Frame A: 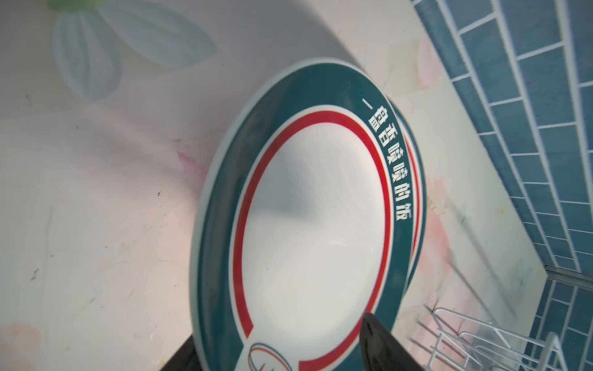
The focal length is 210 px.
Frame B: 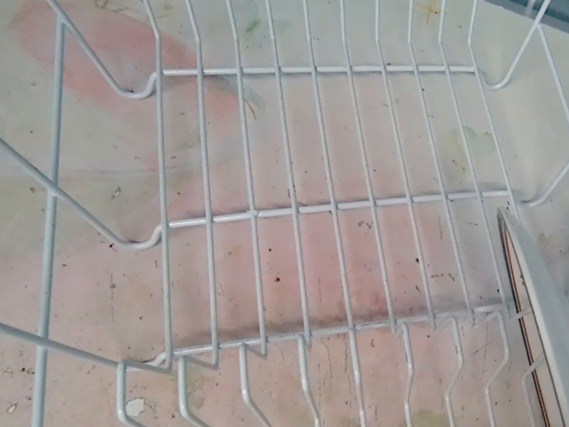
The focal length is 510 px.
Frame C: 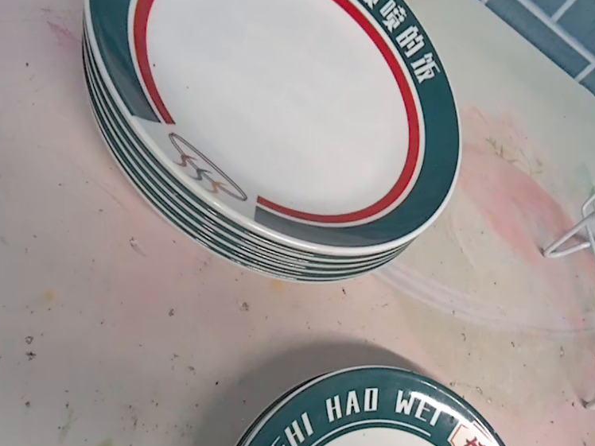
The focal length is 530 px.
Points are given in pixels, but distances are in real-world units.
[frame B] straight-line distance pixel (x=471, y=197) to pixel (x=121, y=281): 24.0 cm
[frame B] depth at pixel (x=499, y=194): 37.7 cm
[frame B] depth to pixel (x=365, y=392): 32.3 cm
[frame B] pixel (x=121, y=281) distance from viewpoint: 37.7 cm
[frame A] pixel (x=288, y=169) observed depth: 13.5 cm
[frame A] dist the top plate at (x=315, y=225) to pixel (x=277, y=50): 13.3 cm
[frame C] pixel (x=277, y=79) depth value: 32.5 cm
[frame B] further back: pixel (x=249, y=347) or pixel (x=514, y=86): pixel (x=514, y=86)
